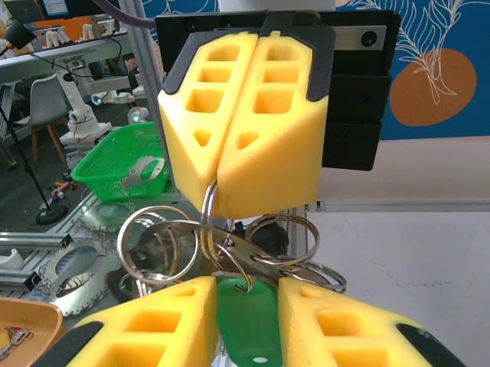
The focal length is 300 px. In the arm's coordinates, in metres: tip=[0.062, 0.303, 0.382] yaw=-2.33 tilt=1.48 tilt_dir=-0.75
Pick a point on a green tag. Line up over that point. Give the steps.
Green tag: at (249, 317)
Going straight down, the gripper lands at: (247, 290)
Error right in the image ≈ 0.000 m
Error up in the image ≈ -0.004 m
Image right, in the arm's axes = (cos(yaw), sin(yaw)) = (cos(-2.33), sin(-2.33)) = (-0.688, -0.725)
Image up, in the arm's axes = (-sin(yaw), cos(yaw)) = (0.725, -0.688)
Move = error right × image right + error up × image up = 0.000 × (-0.688, -0.725) + (-0.004) × (0.725, -0.688) = (-0.003, 0.003) m
New position = tip + move = (0.062, 0.303) + (-0.003, 0.003) = (0.059, 0.306) m
Length of the move = √((-0.003)² + 0.003²) = 0.004 m
Lined up to begin with (within 0.02 m)? 0.004 < 0.02, so yes
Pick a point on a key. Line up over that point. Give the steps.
Key: at (253, 251)
Going straight down, the gripper lands at: (247, 290)
Error right in the image ≈ 0.003 m
Error up in the image ≈ 0.004 m
Image right, in the arm's axes = (cos(yaw), sin(yaw)) = (cos(-2.33), sin(-2.33)) = (-0.688, -0.725)
Image up, in the arm's axes = (-sin(yaw), cos(yaw)) = (0.725, -0.688)
Move = error right × image right + error up × image up = 0.003 × (-0.688, -0.725) + 0.004 × (0.725, -0.688) = (0.001, -0.005) m
New position = tip + move = (0.062, 0.303) + (0.001, -0.005) = (0.063, 0.298) m
Length of the move = √(0.001² + (-0.005)²) = 0.005 m
Lined up to begin with (within 0.02 m)? 0.005 < 0.02, so yes
